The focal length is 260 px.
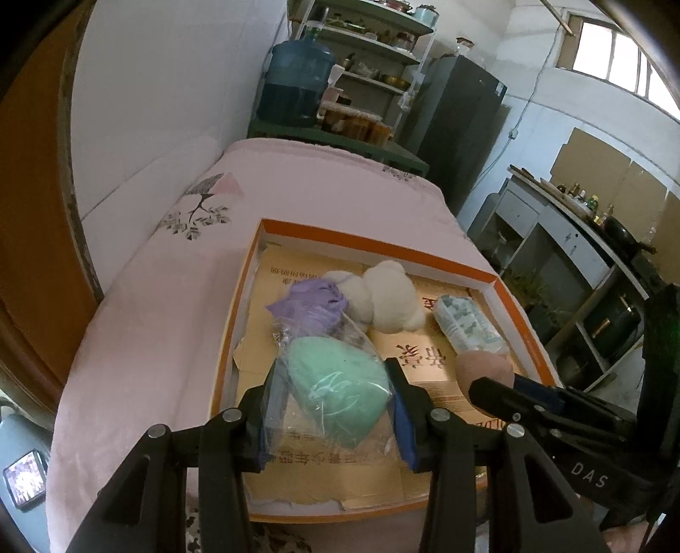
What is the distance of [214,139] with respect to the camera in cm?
42.3

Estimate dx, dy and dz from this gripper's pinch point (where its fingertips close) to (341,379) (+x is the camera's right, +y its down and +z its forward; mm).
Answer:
(2, -5, -38)

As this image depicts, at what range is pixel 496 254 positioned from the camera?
141.1 cm

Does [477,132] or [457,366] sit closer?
[457,366]

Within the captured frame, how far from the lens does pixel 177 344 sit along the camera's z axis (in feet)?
0.492

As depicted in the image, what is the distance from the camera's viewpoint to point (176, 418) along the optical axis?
117 mm

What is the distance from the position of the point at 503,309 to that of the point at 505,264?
1.282 m

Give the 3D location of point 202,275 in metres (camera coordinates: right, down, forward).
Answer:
(-0.113, -0.018, 0.199)

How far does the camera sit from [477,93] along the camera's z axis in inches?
55.29

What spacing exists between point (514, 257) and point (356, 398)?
1.480 metres

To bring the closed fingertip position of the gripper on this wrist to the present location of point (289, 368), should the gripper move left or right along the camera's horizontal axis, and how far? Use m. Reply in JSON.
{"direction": "left", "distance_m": 0.018}

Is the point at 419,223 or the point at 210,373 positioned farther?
the point at 419,223

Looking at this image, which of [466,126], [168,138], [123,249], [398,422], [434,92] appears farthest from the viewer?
[466,126]

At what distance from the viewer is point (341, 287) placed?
18.2 cm

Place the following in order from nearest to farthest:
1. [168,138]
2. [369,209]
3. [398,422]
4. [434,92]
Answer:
[398,422]
[168,138]
[369,209]
[434,92]

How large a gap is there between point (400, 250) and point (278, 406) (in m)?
0.216

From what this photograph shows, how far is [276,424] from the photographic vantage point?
7.5 cm

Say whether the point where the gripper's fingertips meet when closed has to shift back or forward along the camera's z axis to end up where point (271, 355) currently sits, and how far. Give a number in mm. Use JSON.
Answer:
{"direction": "forward", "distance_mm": 35}

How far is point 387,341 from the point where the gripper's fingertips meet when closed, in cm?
8.3

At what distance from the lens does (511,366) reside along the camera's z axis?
140mm

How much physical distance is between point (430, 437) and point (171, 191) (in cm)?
37.3

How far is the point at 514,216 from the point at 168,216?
1.569 metres

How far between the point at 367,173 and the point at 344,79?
1866 millimetres

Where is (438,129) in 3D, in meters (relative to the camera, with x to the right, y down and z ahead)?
(0.818, -1.358, 1.671)

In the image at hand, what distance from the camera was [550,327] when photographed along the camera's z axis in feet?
3.077

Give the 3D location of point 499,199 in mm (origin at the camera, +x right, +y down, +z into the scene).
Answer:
(991, -597, 1291)

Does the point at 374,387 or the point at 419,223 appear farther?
the point at 419,223
